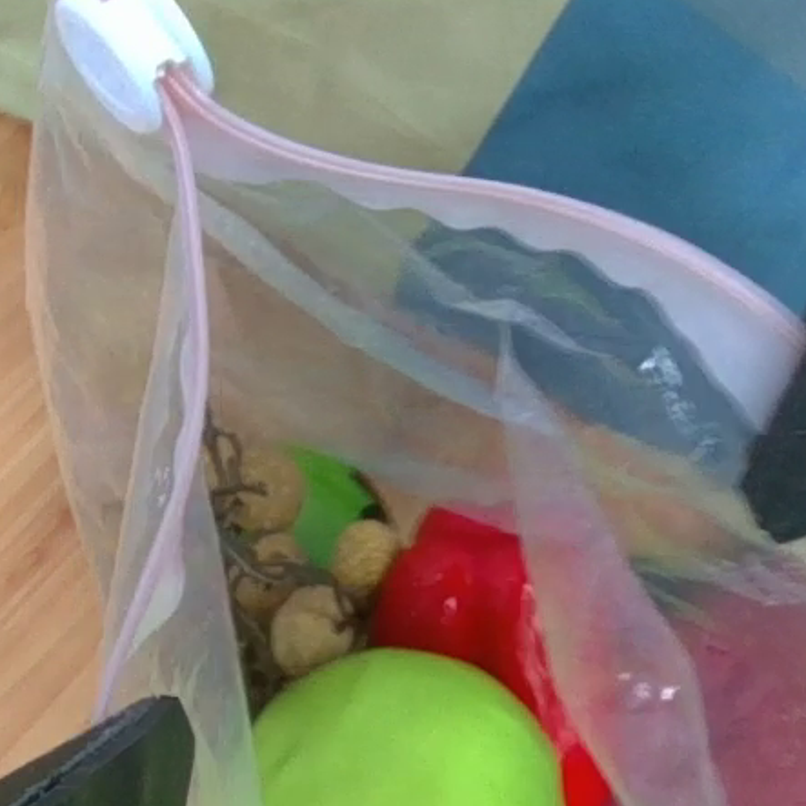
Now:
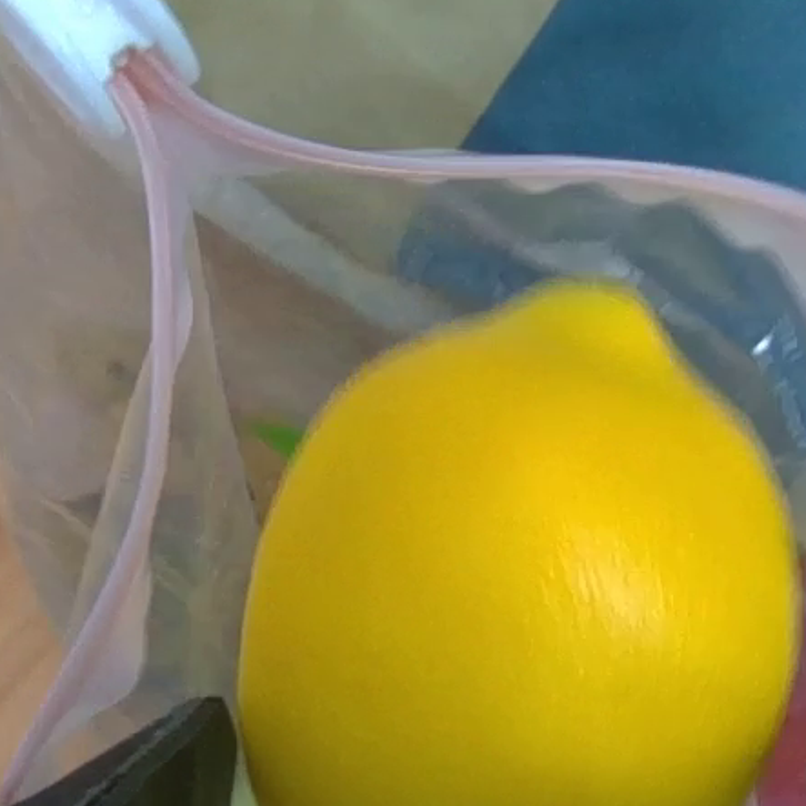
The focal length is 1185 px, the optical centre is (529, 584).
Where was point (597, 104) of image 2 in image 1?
[567, 153]
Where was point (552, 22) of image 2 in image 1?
[524, 84]
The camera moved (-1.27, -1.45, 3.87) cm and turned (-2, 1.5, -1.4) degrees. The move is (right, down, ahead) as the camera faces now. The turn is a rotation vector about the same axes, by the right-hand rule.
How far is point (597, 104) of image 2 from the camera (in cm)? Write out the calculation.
Match in image 1: (567, 153)
Lens distortion: small
With the camera's turn undone = (567, 153) rotated by (2, -1.5, 1.4) degrees = (547, 107)
Disparity in x = 547 - 597 = -50 px
Pixels from centre = 547 - 529 = 18 px
Depth = (focal length · move right - pixels from centre · move ahead) / disparity = (1185 · (-1.27) - 18 · 3.87) / (-50) = (-1504.95 - 69.66) / (-50) = -1574.61 / (-50) = 31.5 cm
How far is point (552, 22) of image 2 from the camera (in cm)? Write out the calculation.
Match in image 1: (524, 84)
Lens distortion: small
With the camera's turn undone = (524, 84) rotated by (2, -1.5, 1.4) degrees = (506, 34)
Disparity in x = 506 - 552 = -46 px
Pixels from centre = 506 - 529 = -23 px
Depth = (focal length · move right - pixels from centre · move ahead) / disparity = (1185 · (-1.27) - (-23) · 3.87) / (-46) = (-1504.95 - (-89.01)) / (-46) = -1415.94 / (-46) = 30.8 cm
